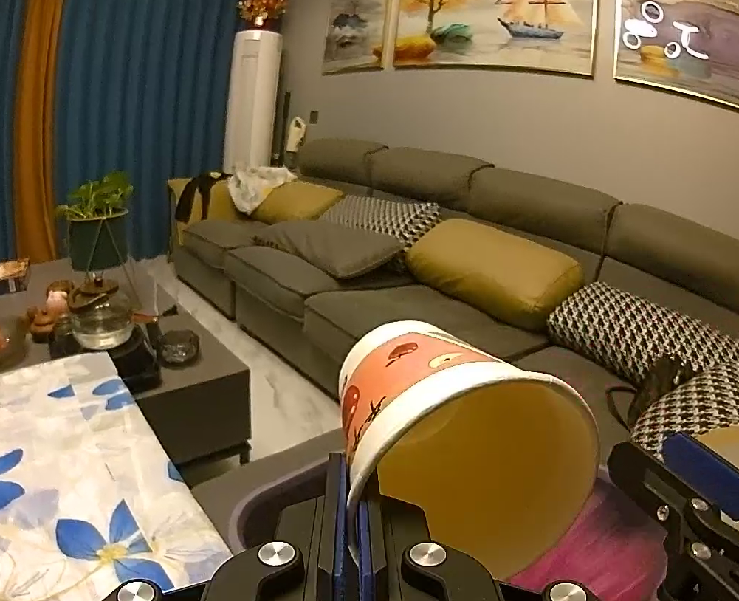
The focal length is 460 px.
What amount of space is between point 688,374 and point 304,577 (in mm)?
1136

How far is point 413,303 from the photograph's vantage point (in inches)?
62.80

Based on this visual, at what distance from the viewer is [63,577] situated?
205 millimetres

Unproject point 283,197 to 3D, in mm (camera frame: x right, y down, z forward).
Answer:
(-473, -585, 2458)

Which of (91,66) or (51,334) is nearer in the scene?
(51,334)

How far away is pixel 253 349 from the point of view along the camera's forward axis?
193.2 centimetres

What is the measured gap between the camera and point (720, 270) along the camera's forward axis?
1.223m

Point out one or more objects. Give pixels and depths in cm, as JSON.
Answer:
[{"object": "paper cup", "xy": [454, 419], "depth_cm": 15.5}, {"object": "flowered counter", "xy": [77, 478], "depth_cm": 29.5}]

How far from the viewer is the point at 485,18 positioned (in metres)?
1.938

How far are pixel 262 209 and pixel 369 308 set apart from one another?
129.3 centimetres

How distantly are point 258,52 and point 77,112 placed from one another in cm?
133.4

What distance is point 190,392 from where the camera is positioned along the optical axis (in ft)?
2.936

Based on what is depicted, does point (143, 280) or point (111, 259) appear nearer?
point (111, 259)

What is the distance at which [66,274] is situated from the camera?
146.8cm

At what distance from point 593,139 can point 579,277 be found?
2.246 feet

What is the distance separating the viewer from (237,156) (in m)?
3.120

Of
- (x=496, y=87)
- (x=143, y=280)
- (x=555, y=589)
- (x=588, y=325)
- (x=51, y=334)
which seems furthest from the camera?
(x=496, y=87)

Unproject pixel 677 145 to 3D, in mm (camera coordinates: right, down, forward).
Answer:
(1232, -664, 1427)
